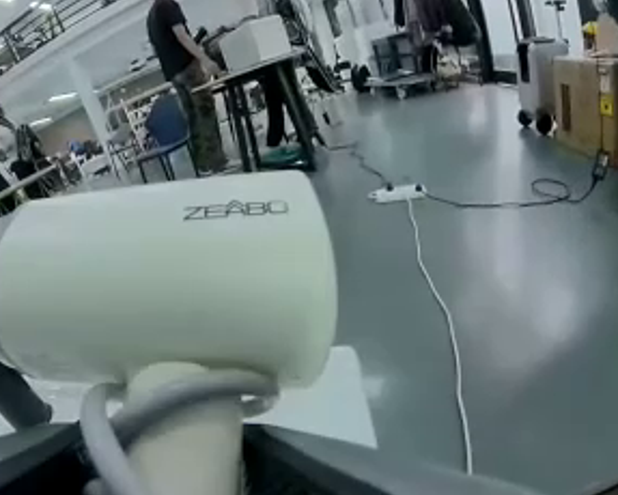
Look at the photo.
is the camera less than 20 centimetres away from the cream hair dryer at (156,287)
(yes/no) Yes
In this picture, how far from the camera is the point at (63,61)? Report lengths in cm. 411.6 centimetres, roughly.
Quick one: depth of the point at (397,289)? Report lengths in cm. I'd say 107.4 centimetres.
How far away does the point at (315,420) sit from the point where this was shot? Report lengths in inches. 8.5 inches or so.
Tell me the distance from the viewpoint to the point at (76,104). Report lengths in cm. Close to 475.6 centimetres.
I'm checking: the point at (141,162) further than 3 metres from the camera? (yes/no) No
